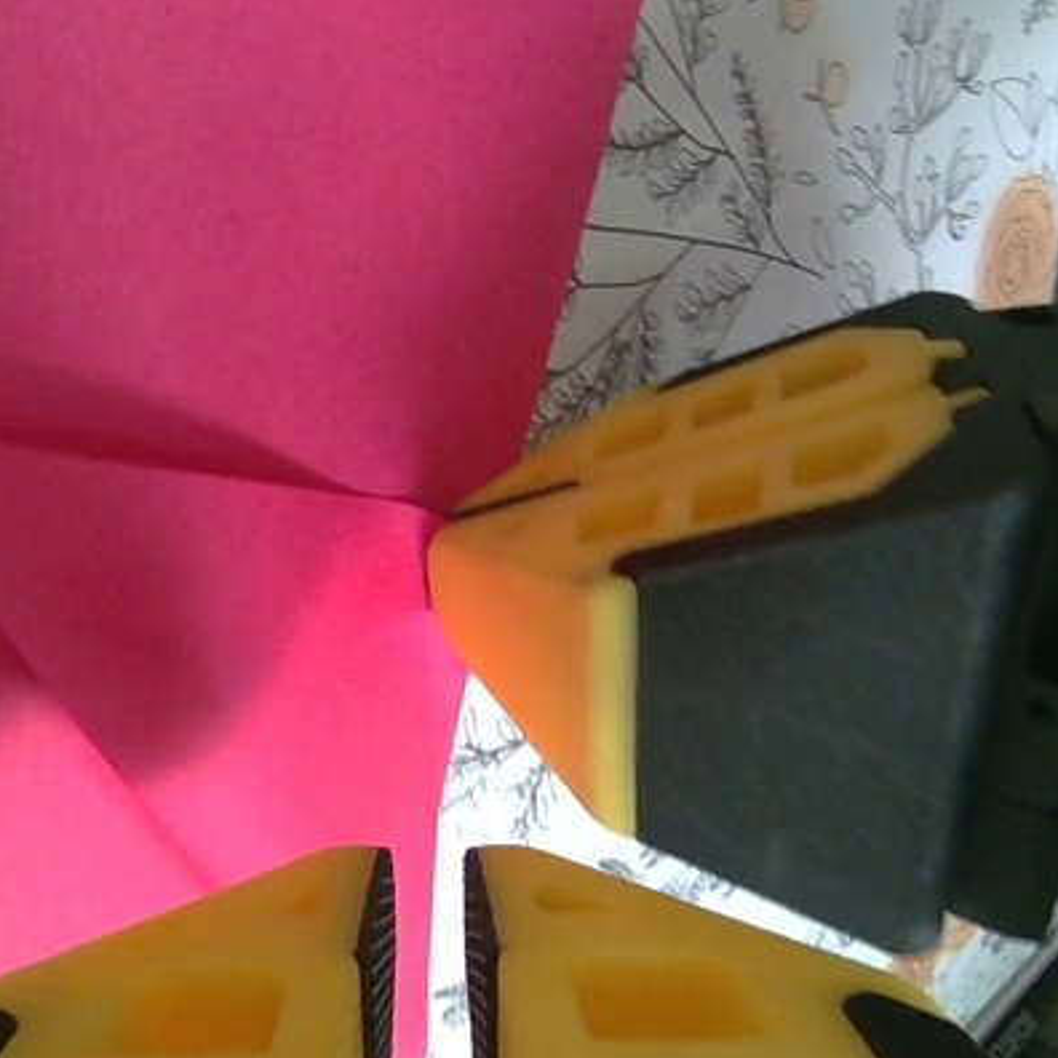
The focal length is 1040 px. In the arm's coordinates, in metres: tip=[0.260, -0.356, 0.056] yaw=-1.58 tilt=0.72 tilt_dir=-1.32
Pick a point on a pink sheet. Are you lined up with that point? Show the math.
Pink sheet: at (142, 215)
Going straight down, the gripper lands at: (214, 733)
Offset right in the picture: about -0.005 m
Offset up in the picture: about 0.059 m
Picture right, in the arm's axes = (cos(yaw), sin(yaw)) = (cos(-1.58), sin(-1.58)) = (-0.009, -1.000)
Picture up, in the arm's axes = (-sin(yaw), cos(yaw)) = (1.000, -0.009)
Move = offset right * picture right + offset up * picture up = -0.005 * (-0.009, -1.000) + 0.059 * (1.000, -0.009) = (0.059, 0.004) m
Target = tip + move = (0.260, -0.356) + (0.059, 0.004) = (0.319, -0.352) m
Distance to move = sqrt(0.059^2 + 0.004^2) = 0.059 m
Lined up (within 0.02 m)? 0.059 >= 0.02, so no
